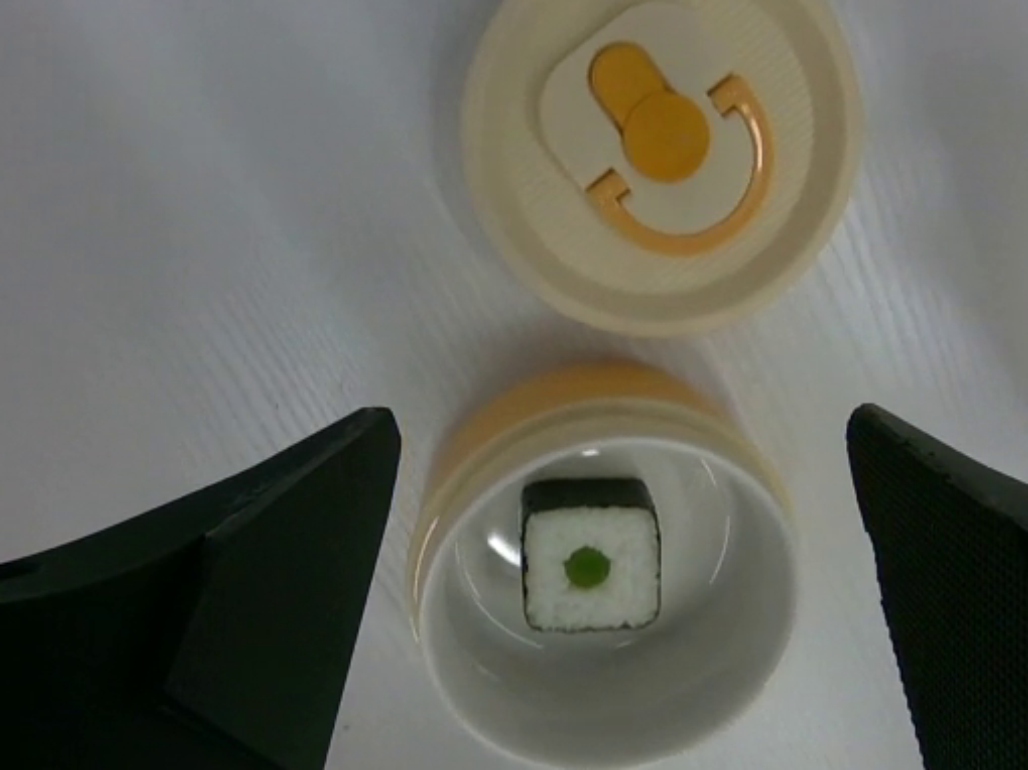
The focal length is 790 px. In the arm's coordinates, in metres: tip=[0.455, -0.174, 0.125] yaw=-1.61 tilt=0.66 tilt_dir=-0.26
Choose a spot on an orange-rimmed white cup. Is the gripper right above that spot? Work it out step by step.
Orange-rimmed white cup: pixel (631, 702)
Spot straight below the gripper: (569, 324)
Gap right in the image ≈ 0.016 m
Gap up in the image ≈ -0.122 m
Image right, in the arm's axes = (cos(yaw), sin(yaw)) = (cos(-1.61), sin(-1.61)) = (-0.039, -0.999)
Image up, in the arm's axes = (-sin(yaw), cos(yaw)) = (0.999, -0.039)
Move = gap right * image right + gap up * image up = 0.016 * (-0.039, -0.999) + (-0.122) * (0.999, -0.039) = (-0.123, -0.011) m
New position = tip + move = (0.455, -0.174) + (-0.123, -0.011) = (0.332, -0.185) m
Length of the move = sqrt((-0.123)^2 + (-0.011)^2) = 0.123 m
Lined up (within 0.02 m)? 0.123 >= 0.02, so no
